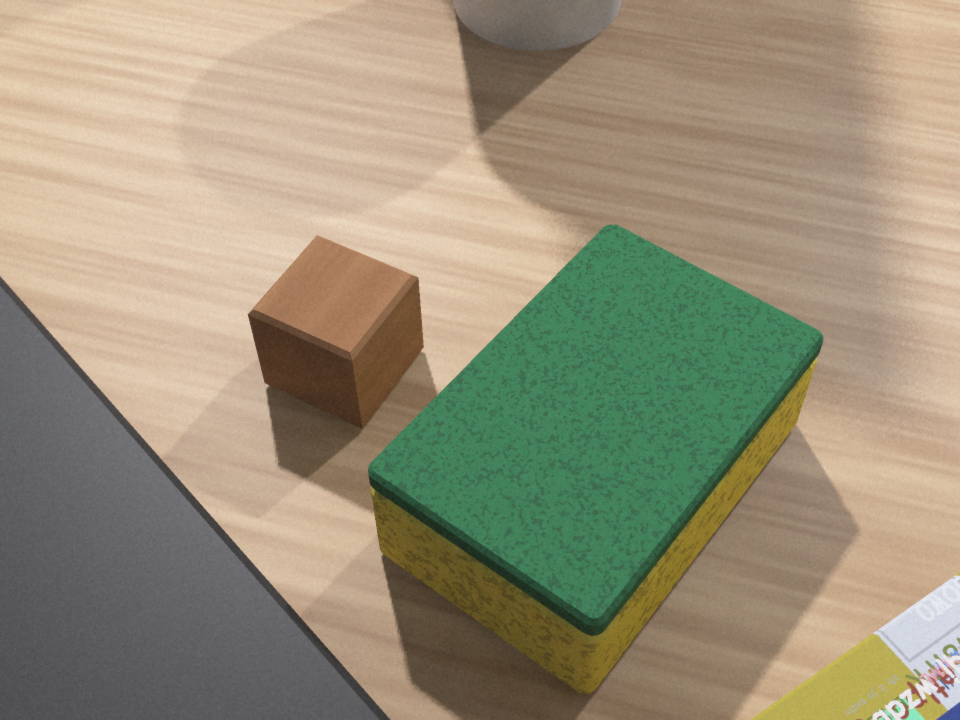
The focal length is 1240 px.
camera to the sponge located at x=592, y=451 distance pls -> 24.6 centimeters
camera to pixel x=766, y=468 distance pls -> 28.2 centimeters
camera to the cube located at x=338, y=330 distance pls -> 27.2 centimeters
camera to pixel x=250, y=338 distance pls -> 30.7 centimeters
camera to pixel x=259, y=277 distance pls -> 32.0 centimeters
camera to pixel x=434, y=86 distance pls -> 36.6 centimeters
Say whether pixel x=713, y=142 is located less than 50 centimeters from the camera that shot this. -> yes
